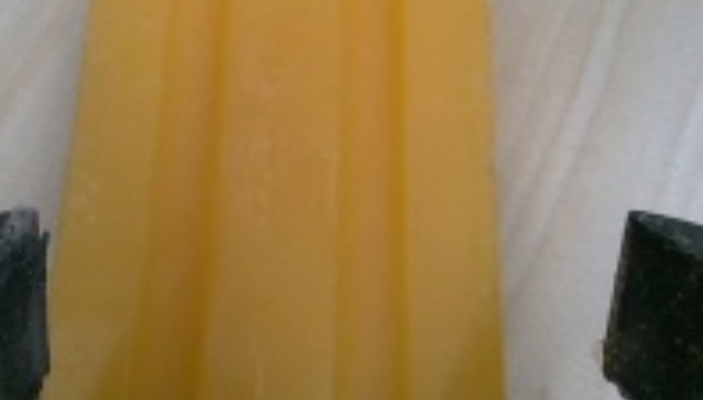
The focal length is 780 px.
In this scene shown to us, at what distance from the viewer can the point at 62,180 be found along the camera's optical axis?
156 mm

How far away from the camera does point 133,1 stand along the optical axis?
13.5cm

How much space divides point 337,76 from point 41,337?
6.7 cm

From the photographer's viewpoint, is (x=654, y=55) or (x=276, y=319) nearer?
(x=276, y=319)

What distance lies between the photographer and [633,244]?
0.319 ft

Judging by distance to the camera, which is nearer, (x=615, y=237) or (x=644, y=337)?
(x=644, y=337)

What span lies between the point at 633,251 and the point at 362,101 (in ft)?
0.171

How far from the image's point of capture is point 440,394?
117 millimetres

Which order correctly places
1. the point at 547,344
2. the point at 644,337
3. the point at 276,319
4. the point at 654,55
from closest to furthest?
the point at 644,337 → the point at 276,319 → the point at 547,344 → the point at 654,55

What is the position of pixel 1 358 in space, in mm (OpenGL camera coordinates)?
(-37, -17, -77)

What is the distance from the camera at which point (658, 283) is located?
9.3 cm

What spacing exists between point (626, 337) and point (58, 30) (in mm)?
132

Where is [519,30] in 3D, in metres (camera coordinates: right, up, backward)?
(0.036, 0.037, -0.173)

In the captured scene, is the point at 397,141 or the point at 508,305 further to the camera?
the point at 508,305

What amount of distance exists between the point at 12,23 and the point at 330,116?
0.085 meters

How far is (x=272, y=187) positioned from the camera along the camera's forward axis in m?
0.125

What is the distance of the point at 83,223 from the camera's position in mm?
121

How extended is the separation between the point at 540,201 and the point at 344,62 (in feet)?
0.174

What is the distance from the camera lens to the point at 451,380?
0.118 m

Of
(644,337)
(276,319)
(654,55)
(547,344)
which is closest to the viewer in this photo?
(644,337)

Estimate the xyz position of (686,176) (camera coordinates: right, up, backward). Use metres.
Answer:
(0.067, 0.005, -0.164)

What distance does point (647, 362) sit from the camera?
95 millimetres
